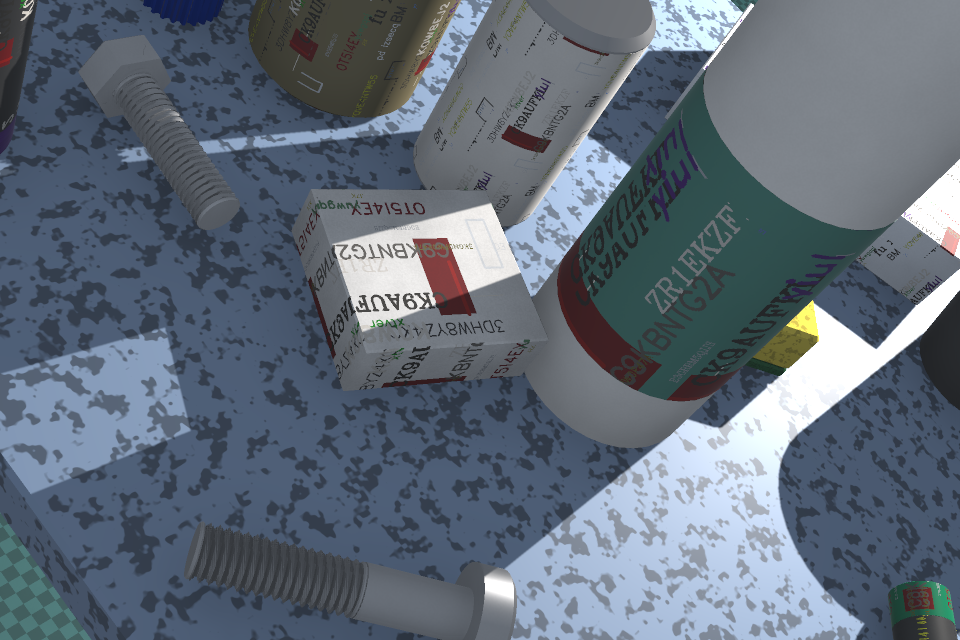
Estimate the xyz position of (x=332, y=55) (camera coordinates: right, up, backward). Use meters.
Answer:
(-0.066, 0.118, -0.536)

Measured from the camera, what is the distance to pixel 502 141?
1.713 feet

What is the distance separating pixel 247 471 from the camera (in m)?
0.442

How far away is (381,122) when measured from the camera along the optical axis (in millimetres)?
581

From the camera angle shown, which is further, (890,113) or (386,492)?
(386,492)

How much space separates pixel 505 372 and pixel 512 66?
0.421 ft

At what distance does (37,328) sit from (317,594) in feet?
0.477

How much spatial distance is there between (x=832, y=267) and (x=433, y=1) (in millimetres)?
208

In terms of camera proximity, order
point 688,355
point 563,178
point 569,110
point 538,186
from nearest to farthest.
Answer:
point 688,355 < point 569,110 < point 538,186 < point 563,178

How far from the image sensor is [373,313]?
0.471 m

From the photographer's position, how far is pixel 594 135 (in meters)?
0.645

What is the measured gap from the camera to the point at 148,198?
496 millimetres

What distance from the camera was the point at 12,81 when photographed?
0.447 m

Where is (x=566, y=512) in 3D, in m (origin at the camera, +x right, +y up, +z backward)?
(0.035, -0.079, -0.492)

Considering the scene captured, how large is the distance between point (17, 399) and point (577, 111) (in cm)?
25.0

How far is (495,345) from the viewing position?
0.490 metres

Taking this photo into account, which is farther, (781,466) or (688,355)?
(781,466)

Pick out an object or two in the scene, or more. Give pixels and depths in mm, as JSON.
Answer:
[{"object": "can", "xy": [529, 97], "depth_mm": 502}, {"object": "bolt", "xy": [158, 125], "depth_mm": 491}]
